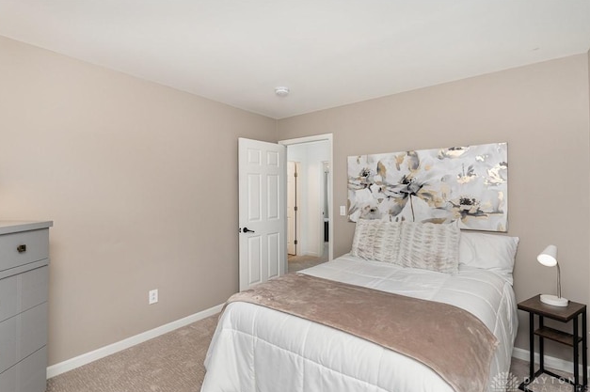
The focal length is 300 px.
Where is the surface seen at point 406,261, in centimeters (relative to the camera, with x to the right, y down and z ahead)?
(94, 56, 258)

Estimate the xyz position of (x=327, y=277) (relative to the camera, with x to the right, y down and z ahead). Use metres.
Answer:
(0.25, 0.63, 2.34)

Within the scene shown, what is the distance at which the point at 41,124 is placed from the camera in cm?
222

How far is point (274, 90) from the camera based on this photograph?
123 inches

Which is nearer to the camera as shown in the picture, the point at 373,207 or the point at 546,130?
the point at 546,130

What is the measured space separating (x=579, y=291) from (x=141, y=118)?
12.7ft

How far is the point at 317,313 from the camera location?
1.62m

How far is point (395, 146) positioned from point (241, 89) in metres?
1.71

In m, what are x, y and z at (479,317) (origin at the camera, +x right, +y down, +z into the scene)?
(1.00, 0.66, 1.65)

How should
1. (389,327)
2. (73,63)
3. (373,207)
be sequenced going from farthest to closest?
1. (373,207)
2. (73,63)
3. (389,327)

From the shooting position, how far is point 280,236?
4.12 meters

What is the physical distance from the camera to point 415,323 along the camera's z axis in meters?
1.48

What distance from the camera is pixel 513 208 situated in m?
2.56

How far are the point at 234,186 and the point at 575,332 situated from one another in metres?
3.22

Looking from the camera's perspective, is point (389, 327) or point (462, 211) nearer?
point (389, 327)

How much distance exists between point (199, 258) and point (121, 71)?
76.0 inches

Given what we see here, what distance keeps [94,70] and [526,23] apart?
315 centimetres

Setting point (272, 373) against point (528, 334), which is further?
point (528, 334)

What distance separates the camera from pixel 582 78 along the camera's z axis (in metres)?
2.29

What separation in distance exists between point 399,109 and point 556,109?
4.17 ft

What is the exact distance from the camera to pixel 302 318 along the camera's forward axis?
161 cm

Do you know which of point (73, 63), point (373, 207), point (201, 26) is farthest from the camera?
point (373, 207)

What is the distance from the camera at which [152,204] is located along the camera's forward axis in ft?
9.46
